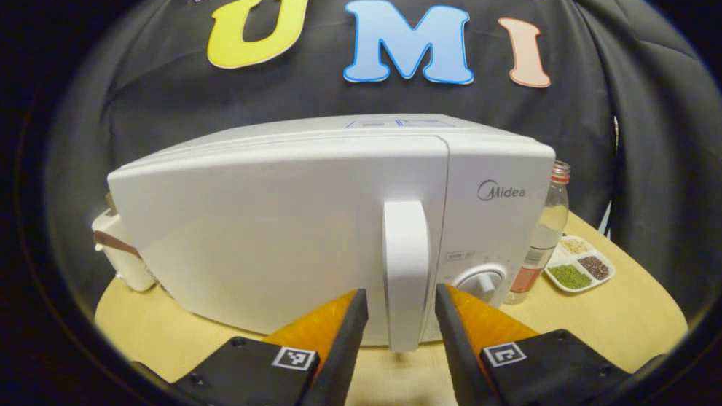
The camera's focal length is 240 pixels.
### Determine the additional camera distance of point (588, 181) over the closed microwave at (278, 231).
around 16.9 in

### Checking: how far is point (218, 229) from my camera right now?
around 5.6 in

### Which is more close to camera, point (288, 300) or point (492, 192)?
point (492, 192)

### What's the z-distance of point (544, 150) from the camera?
around 4.0 in

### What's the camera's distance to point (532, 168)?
around 4.1 in

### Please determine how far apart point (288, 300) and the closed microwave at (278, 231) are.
around 3.2 in

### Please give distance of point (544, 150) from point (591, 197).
around 36.1 in

